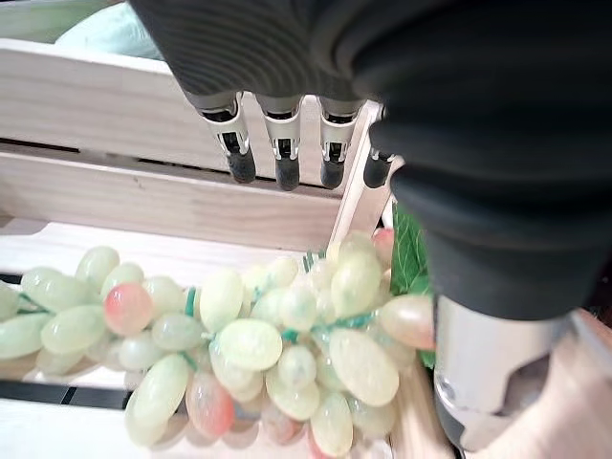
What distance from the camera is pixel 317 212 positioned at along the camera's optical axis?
29.2 centimetres

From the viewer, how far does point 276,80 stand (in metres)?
0.077

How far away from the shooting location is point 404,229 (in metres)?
0.162

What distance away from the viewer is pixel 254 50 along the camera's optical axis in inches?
2.59

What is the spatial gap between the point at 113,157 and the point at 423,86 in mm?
298

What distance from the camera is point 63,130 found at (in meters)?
0.251

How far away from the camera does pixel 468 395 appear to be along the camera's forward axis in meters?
0.075

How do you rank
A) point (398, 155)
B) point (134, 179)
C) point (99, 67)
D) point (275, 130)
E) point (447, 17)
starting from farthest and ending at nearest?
point (134, 179), point (99, 67), point (275, 130), point (398, 155), point (447, 17)

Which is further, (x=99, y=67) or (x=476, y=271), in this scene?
(x=99, y=67)

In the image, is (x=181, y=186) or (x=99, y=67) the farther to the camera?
(x=181, y=186)

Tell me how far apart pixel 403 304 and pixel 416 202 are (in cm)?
9.5

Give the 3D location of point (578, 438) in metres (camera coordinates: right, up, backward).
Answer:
(0.073, -0.052, -0.081)

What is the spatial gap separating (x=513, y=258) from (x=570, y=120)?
2.4cm

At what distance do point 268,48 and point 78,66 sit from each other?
236 mm

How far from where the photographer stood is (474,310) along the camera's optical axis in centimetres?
6.5

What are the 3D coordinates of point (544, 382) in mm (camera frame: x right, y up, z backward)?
(55, -32, -71)

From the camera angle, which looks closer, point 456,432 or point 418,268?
point 456,432

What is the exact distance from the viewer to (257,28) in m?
0.060

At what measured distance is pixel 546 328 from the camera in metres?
0.061

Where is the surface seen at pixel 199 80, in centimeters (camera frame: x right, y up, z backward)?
(-3.0, 4.4, -7.9)

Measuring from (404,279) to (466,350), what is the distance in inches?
3.66

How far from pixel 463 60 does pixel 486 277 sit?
0.128 feet

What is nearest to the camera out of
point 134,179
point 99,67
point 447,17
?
point 447,17
